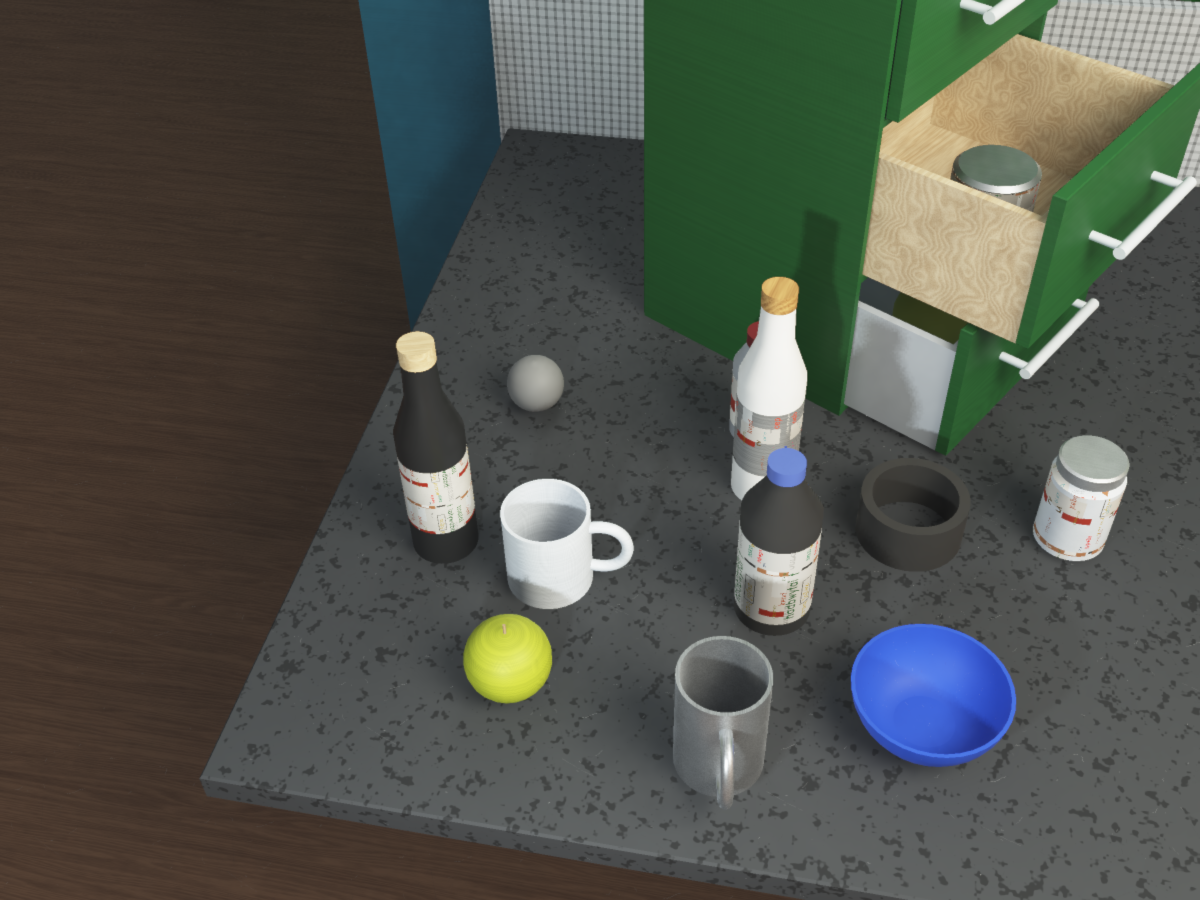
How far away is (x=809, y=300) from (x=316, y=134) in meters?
2.348

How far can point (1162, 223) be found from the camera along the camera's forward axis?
1.534m

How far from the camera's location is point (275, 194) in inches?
122.96

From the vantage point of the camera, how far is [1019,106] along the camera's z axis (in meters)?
1.301

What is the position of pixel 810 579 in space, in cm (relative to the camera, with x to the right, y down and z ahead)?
(17.3, 10.7, 108.6)

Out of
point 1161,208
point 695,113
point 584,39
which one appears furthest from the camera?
point 584,39

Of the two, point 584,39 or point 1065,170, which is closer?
point 1065,170

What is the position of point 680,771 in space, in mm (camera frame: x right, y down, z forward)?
(62, 248, 1016)

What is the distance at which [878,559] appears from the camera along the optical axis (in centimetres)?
117.3

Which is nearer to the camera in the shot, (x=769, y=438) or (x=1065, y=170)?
(x=769, y=438)

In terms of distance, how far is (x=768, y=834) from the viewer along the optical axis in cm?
98.5

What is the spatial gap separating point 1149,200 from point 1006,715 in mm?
508

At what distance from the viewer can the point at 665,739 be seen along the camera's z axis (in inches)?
41.22

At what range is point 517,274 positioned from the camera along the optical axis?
149.2cm

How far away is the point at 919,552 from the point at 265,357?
184.1cm

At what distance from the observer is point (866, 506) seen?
115.7 centimetres

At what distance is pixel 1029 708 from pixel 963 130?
24.23 inches
